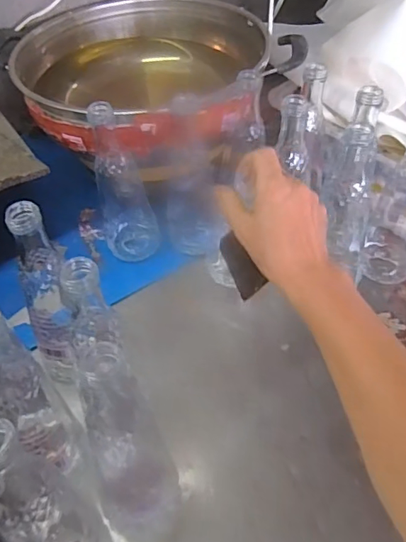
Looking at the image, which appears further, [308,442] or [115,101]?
[115,101]

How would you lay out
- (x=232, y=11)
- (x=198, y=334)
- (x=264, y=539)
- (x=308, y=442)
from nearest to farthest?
(x=264, y=539), (x=308, y=442), (x=198, y=334), (x=232, y=11)

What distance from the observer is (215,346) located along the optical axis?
57.1cm

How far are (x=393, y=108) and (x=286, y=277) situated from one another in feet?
1.08

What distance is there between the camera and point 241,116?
0.58m

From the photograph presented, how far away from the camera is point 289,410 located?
522 mm

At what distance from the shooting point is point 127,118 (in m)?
0.54

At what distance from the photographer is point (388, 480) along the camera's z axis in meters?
0.34

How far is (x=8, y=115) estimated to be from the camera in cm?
78.7

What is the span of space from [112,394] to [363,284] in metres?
0.34

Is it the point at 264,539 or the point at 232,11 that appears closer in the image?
the point at 264,539

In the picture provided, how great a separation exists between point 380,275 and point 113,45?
0.47 m

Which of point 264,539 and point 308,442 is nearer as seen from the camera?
point 264,539

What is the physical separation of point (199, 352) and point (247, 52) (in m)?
0.40

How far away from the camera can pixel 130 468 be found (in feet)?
1.45

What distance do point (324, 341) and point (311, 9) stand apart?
70.8cm

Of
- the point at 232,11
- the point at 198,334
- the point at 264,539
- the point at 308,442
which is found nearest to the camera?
the point at 264,539

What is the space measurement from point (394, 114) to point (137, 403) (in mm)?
456

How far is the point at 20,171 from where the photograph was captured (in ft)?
1.89

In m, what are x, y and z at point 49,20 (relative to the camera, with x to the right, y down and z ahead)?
(-0.226, -0.369, 0.691)

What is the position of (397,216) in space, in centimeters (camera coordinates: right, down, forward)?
(22.7, -6.7, 58.9)

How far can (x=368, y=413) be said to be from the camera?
1.164ft

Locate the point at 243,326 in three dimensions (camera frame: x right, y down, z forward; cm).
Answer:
(4.5, 5.8, 57.9)
